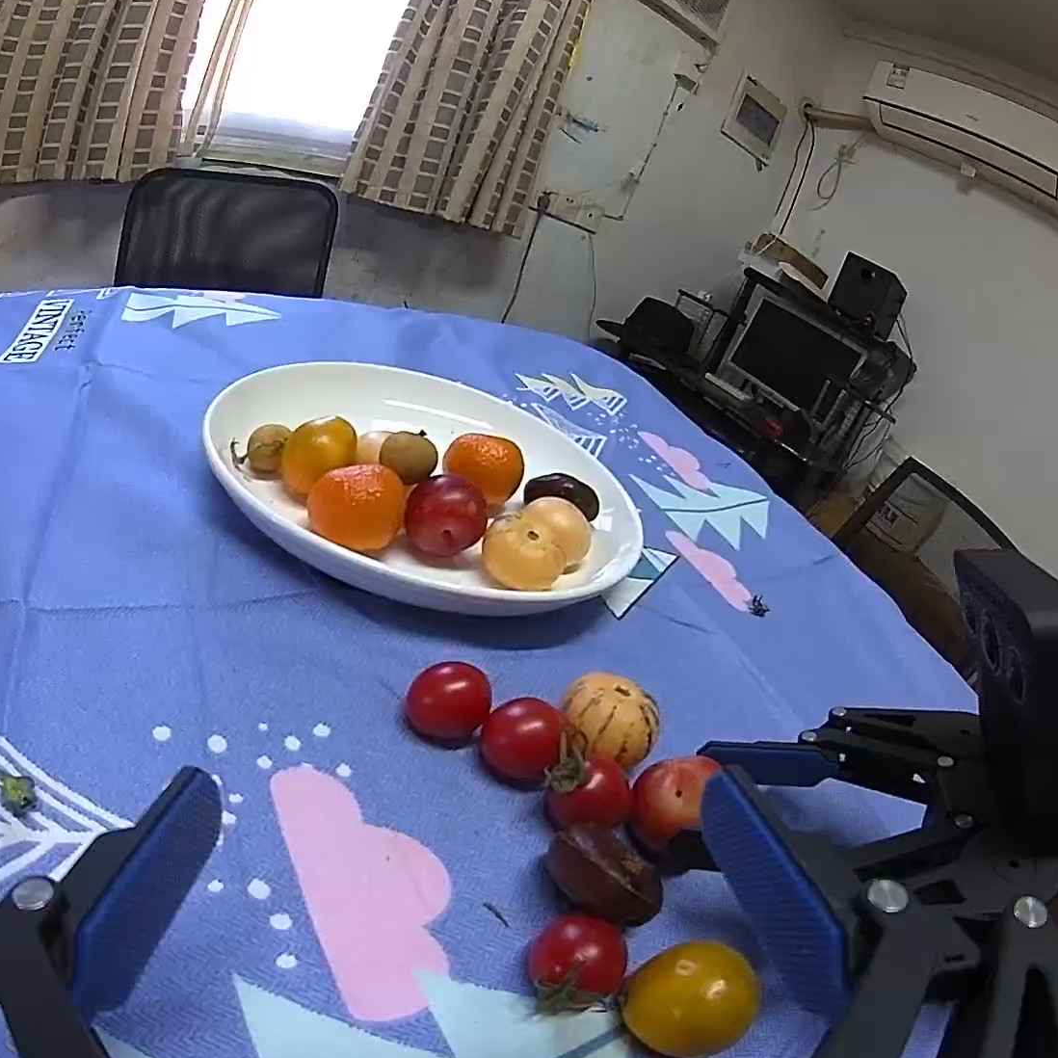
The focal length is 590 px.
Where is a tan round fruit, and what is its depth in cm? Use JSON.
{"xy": [568, 525], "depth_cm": 30.7}
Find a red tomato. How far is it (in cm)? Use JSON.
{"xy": [445, 700], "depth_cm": 21.0}
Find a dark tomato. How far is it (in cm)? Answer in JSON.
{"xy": [579, 960], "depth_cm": 14.1}
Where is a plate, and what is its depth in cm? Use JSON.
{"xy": [381, 399], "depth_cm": 40.3}
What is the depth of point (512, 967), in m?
0.156
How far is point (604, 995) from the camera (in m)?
0.138
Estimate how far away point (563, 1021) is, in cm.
14.2
